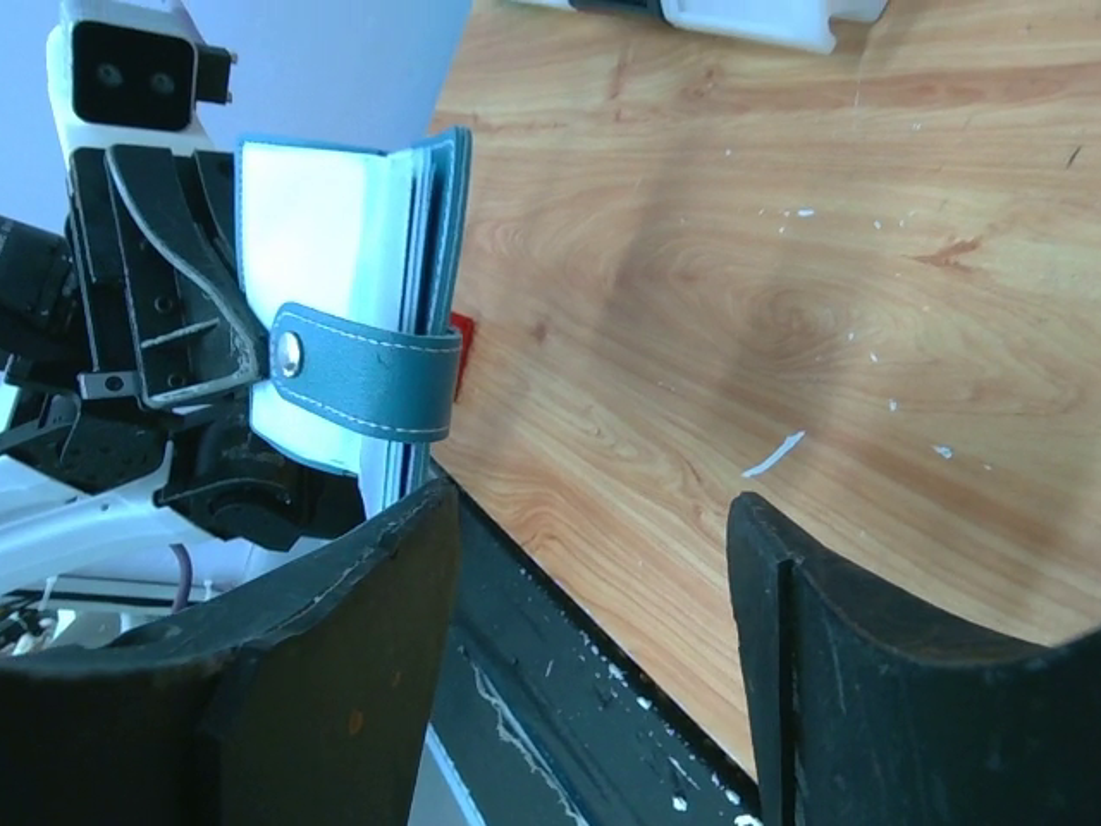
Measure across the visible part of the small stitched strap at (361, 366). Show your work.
Actual size ~ 3.1 cm
Opposite edges: (351, 430), (368, 328)
Size in the image = sqrt((368 - 351)**2 + (430 - 328)**2) = 103 px
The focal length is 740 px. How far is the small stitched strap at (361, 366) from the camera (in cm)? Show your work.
Distance = focal length * actual size / size in the image = 740 * 3.1 / 103 = 22.3 cm
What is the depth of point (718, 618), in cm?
30.1
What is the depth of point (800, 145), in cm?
32.9
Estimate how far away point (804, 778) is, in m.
0.087
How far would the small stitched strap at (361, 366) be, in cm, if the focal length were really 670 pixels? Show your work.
Distance = focal length * actual size / size in the image = 670 * 3.1 / 103 = 20.2 cm
